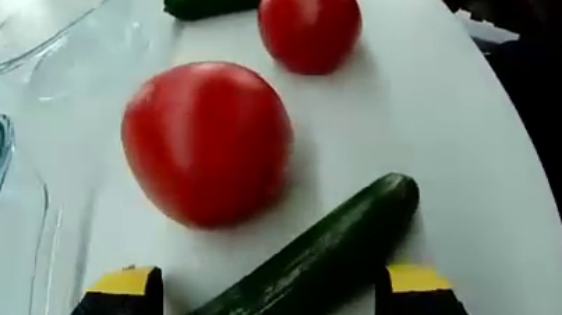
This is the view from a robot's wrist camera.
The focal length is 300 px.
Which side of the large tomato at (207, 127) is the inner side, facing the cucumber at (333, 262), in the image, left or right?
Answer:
Right.
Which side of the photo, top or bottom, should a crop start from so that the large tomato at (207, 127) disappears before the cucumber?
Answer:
Top.
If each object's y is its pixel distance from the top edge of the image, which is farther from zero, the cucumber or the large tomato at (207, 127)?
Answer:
The cucumber.
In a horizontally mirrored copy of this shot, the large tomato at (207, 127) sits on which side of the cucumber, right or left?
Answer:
Right.
